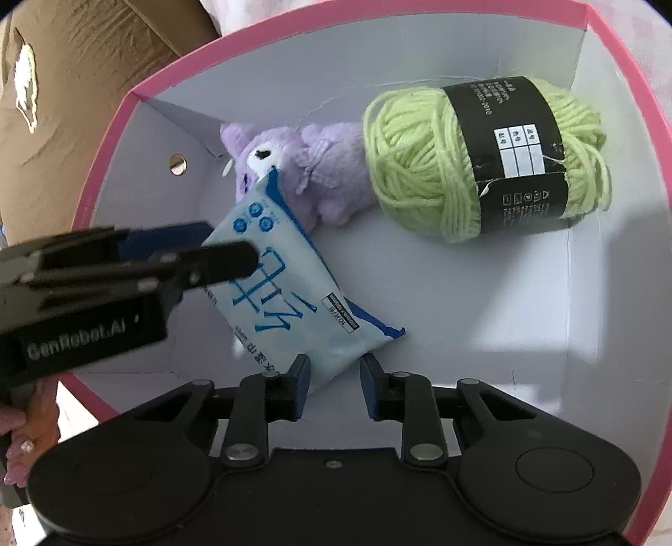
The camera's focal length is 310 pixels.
Between the surface at (556,120) and the surface at (174,174), the one that comes first in depth is the surface at (556,120).
A string stretched from the surface at (201,208) to the surface at (526,238) would measure 243 mm.
Between the surface at (201,208) and the surface at (457,290), the one closer to the camera is the surface at (457,290).
